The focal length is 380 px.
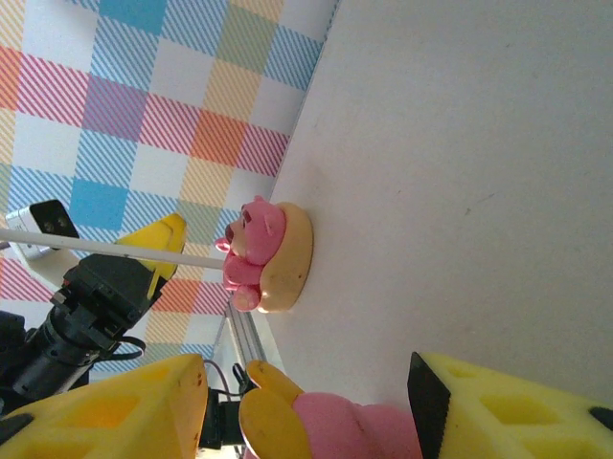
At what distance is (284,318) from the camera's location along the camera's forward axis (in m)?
0.21

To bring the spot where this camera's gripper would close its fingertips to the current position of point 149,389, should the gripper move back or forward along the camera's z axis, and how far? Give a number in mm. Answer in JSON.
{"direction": "back", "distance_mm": 22}

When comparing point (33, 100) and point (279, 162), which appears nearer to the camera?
point (33, 100)

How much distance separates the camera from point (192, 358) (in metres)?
0.08

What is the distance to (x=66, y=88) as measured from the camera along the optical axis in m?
0.58

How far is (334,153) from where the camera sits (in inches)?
7.52

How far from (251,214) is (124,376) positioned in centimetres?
11.9

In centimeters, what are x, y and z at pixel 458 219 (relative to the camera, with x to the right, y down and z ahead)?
(4.7, -0.3, 11.4)

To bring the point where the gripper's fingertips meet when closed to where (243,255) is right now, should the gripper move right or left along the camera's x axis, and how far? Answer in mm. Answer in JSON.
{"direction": "left", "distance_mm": 31}

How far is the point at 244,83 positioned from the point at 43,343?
1.664ft

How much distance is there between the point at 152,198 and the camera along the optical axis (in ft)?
2.27

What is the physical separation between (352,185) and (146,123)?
56.9cm

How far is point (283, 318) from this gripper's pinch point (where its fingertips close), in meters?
0.12

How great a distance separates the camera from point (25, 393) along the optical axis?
0.33m

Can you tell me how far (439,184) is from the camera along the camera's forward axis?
0.404 ft

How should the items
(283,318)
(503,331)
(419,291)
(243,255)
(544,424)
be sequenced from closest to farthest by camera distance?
(544,424)
(503,331)
(419,291)
(243,255)
(283,318)

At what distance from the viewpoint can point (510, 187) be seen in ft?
0.33

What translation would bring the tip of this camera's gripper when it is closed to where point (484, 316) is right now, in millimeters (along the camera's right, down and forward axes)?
(47, -12, 7)

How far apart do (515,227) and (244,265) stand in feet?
0.42

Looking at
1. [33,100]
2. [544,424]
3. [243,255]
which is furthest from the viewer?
[33,100]

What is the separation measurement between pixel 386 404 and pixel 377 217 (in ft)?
0.22

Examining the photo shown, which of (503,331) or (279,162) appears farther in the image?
(279,162)

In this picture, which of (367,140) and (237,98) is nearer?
(367,140)

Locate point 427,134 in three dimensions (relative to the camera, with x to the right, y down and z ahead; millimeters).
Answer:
(44, -34, 132)

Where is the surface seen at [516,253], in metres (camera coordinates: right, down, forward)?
(0.054, 0.006, 0.095)

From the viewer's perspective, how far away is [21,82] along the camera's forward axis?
1.819 feet
